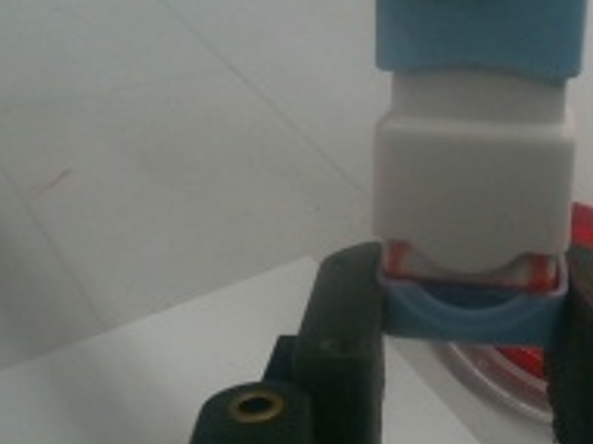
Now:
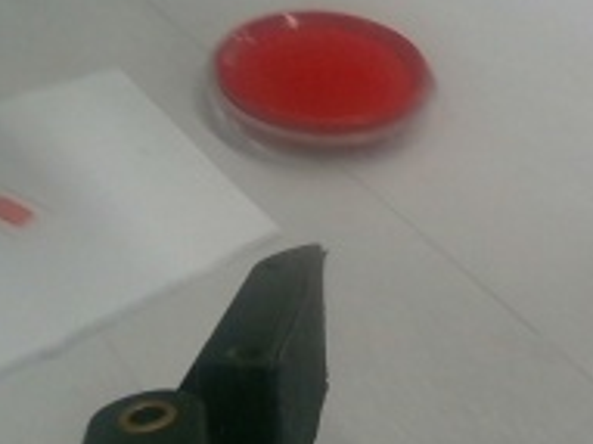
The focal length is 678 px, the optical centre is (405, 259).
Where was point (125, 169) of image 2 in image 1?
hidden
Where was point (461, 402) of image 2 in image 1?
out of view
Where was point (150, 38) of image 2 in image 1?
[339, 210]
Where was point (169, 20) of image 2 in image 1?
[354, 181]
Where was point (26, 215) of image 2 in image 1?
out of view
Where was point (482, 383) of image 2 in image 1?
out of view
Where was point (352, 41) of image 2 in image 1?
out of view
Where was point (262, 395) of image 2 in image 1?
on the gripper
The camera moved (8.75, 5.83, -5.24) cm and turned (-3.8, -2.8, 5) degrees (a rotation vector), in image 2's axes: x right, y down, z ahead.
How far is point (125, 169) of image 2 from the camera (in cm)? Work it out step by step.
In image 1: hidden, so can't triangulate
Depth: about 21.0 cm
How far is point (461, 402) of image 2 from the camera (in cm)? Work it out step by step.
In image 1: out of view, so can't triangulate
Depth: about 16.8 cm
